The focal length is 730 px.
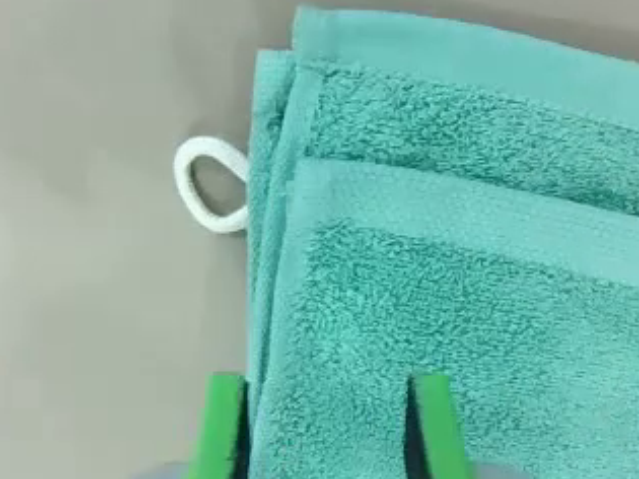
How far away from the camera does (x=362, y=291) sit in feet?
0.66

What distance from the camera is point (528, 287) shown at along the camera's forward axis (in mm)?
198

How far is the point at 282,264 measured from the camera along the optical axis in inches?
7.93

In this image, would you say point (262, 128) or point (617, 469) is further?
point (617, 469)

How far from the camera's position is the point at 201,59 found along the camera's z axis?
0.20m

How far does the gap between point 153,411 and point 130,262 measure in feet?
0.18

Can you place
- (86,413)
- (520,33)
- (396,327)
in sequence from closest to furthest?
(520,33)
(396,327)
(86,413)

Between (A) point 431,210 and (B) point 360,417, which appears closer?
(A) point 431,210

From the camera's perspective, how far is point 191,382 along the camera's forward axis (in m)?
0.23

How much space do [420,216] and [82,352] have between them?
12.0cm

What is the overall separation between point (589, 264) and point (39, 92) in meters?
0.16

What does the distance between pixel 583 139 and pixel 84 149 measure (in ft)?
0.46

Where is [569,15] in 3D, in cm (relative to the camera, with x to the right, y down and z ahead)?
(6.8, -6.1, 18.6)

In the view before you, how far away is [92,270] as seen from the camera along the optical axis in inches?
8.72

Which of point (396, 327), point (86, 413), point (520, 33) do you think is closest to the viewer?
point (520, 33)

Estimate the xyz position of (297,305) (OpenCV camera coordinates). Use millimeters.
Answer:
(-6, 18, 204)

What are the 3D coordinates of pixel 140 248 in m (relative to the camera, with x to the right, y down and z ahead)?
(-0.054, 0.003, 0.218)

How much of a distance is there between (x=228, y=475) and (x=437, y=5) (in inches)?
5.18

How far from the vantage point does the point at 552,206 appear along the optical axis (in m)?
0.19

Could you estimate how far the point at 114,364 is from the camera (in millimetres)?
233

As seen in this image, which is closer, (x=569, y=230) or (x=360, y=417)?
(x=569, y=230)

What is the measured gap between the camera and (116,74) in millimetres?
198
